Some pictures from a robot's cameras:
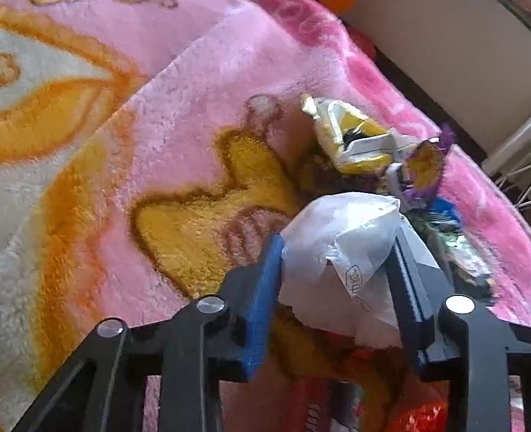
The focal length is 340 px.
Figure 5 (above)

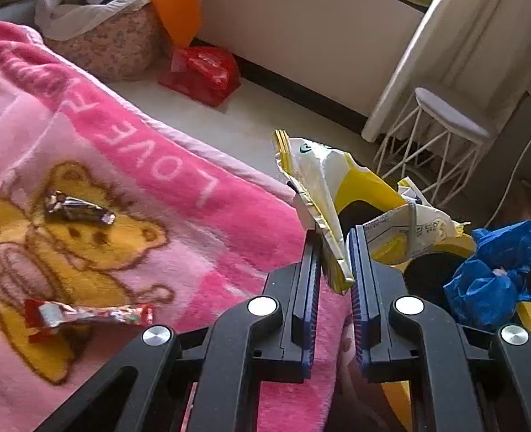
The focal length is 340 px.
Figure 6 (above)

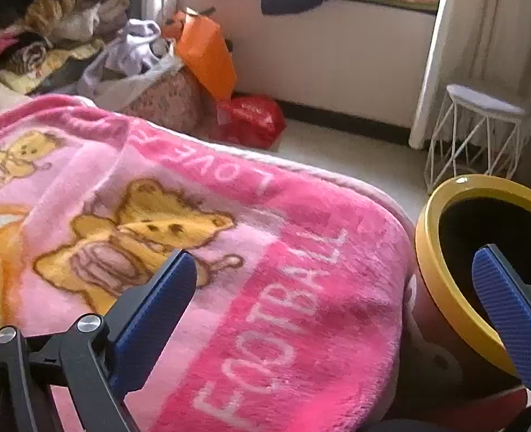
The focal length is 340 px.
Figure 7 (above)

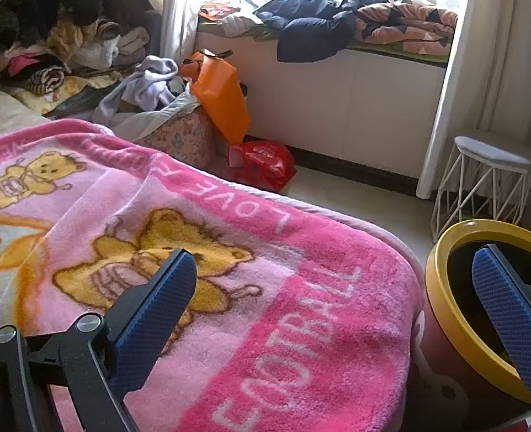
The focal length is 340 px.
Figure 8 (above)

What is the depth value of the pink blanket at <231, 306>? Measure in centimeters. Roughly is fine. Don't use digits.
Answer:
thirty-three centimetres
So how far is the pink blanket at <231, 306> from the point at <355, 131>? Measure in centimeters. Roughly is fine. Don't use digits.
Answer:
one hundred forty-two centimetres
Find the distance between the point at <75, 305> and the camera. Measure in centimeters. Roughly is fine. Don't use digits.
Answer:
twenty-nine centimetres
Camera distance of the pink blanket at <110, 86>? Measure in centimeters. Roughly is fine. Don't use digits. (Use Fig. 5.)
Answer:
nineteen centimetres
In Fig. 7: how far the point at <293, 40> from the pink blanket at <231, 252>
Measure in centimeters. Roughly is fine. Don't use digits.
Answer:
one hundred forty-three centimetres
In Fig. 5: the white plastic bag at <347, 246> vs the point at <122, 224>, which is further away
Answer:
the point at <122, 224>
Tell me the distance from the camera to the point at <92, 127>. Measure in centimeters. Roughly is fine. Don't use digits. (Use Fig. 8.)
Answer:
seventy-one centimetres
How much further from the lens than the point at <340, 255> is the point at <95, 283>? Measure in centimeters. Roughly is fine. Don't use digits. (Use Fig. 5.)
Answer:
two centimetres
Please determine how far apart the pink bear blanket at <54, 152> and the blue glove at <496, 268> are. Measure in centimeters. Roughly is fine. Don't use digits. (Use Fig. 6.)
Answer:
forty-two centimetres
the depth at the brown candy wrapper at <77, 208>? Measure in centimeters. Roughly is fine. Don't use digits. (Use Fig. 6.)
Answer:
thirty centimetres
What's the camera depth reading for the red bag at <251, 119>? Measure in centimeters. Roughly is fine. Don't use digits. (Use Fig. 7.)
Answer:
one hundred fifty-one centimetres
